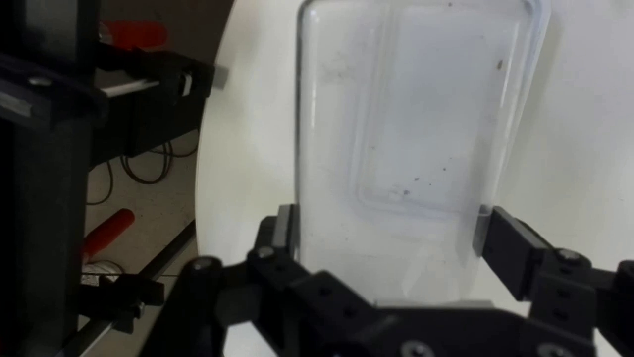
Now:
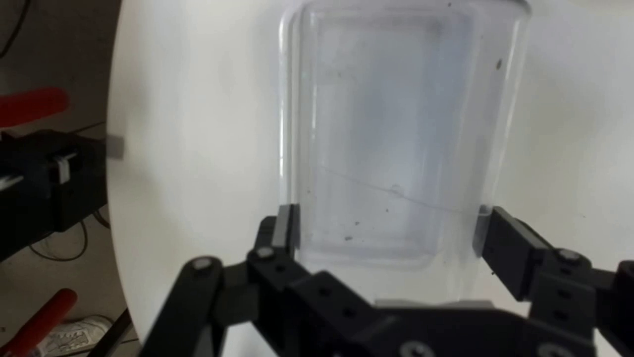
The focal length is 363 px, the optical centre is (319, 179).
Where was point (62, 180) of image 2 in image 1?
[184, 93]
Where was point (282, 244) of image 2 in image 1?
on the gripper
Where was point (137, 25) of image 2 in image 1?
out of view
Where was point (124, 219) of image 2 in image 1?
[212, 144]
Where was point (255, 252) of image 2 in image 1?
on the gripper
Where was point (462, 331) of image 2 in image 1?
on the gripper
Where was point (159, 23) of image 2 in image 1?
out of view
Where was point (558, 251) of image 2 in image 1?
on the gripper
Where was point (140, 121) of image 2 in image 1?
[247, 57]
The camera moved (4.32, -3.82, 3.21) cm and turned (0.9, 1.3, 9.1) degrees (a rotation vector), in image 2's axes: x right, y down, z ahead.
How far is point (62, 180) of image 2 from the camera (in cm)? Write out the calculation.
Same point in image 1: (184, 93)
Lens distortion: small
Corrected for the turn = (184, 93) rotated by (-0.9, -1.3, -9.1) degrees = (163, 121)
Parallax in x = 163 − 62 = 101 px
Pixels from centre = 163 − 319 = -156 px
Depth = (focal length × move right − pixels from centre × move ahead) ÷ parallax = (363 × 4.32 − (-156) × 3.21) ÷ 101 = (1568.16 − (-500.76)) ÷ 101 = 2068.92 ÷ 101 = 20.5 cm
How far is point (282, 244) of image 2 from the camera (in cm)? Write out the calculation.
Same point in image 1: it moves with the camera, so can't triangulate
Depth by eye ≈ 12.4 cm
